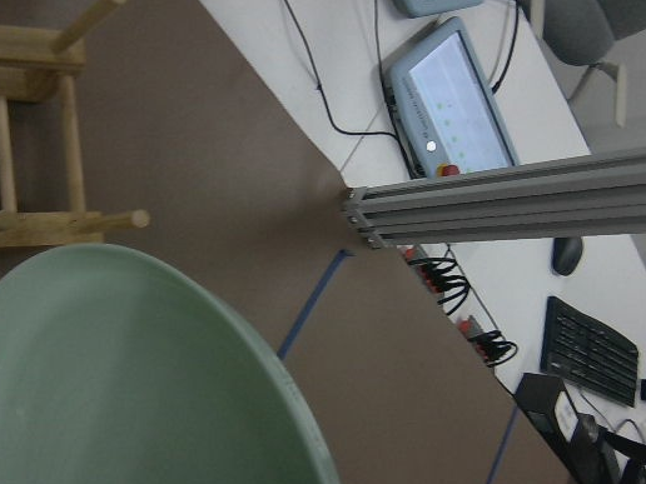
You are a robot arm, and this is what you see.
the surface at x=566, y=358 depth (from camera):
115.7 centimetres
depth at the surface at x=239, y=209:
53.1 centimetres
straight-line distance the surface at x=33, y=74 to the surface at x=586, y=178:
39.1 centimetres
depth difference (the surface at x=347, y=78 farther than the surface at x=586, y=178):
35.8 centimetres
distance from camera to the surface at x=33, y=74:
38.4 centimetres
